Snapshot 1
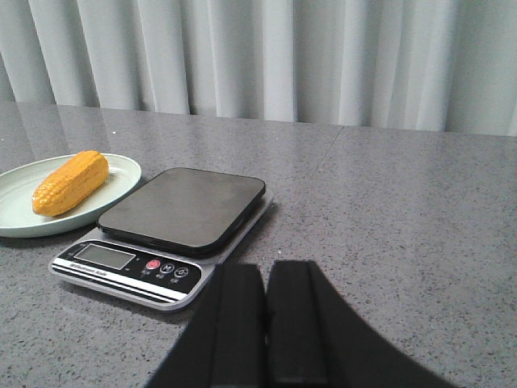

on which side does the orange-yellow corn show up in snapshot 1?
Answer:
left
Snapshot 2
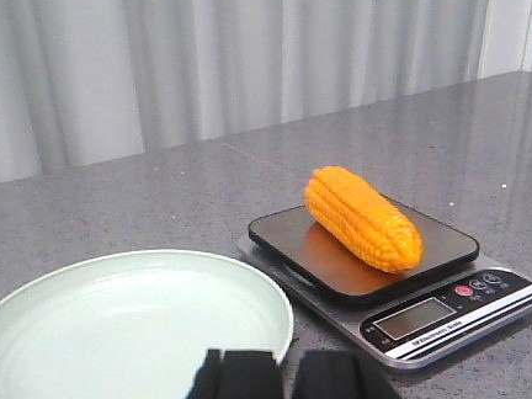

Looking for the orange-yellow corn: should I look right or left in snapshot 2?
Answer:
right
